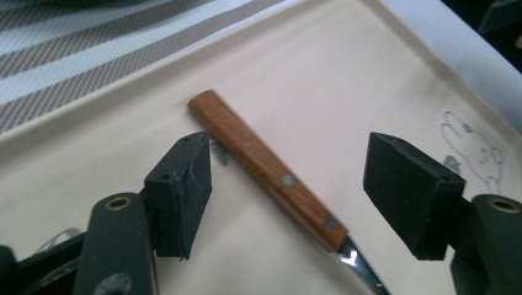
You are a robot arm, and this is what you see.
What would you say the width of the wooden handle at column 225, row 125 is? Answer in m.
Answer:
Somewhere near 0.014 m.
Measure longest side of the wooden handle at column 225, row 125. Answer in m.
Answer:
Looks like 0.099 m.
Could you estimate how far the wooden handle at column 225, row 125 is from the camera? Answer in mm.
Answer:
The camera is 130 mm from the wooden handle at column 225, row 125.
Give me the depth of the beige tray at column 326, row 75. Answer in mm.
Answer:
Around 201 mm.
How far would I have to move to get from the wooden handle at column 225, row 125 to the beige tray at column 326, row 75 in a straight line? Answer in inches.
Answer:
Estimated: 4.2 in.
